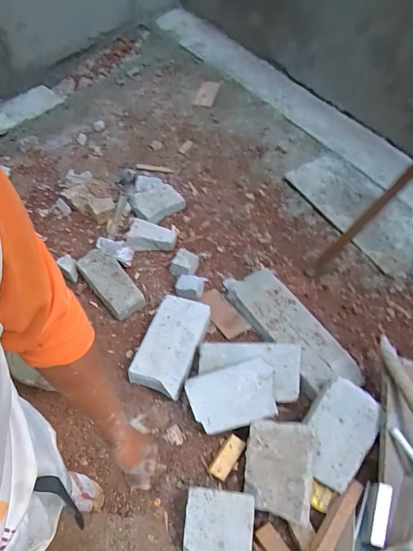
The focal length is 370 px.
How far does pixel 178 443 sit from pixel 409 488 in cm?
78.1

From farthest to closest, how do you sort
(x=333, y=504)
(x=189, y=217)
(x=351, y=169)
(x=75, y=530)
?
(x=351, y=169)
(x=189, y=217)
(x=333, y=504)
(x=75, y=530)

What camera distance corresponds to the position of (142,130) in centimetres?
259.8

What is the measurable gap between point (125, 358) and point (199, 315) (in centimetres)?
34.7

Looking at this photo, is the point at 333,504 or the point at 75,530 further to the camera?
the point at 333,504

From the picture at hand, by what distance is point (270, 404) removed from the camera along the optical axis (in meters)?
1.26

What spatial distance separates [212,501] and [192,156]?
196.8 cm

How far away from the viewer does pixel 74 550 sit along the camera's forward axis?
36.44 inches

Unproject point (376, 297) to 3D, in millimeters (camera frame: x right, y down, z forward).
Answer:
(739, 153, 1849)

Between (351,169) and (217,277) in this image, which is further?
(351,169)

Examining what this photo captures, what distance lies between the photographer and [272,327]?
1.51m

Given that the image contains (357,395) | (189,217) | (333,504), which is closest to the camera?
(333,504)

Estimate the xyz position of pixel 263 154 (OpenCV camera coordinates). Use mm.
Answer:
(275, -580, 2443)

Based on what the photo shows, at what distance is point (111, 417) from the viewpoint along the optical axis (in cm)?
45.6

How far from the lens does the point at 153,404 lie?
1328mm

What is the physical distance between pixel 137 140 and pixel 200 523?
2.18 metres

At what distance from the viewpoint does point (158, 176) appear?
2177 millimetres

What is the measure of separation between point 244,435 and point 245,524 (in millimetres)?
306

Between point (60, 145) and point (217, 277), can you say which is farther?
point (60, 145)

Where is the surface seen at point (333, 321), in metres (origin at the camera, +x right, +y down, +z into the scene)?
(0.539, 0.243, 1.739)

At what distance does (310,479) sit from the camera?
3.482 feet

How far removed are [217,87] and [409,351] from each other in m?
1.95

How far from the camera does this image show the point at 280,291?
1694 millimetres
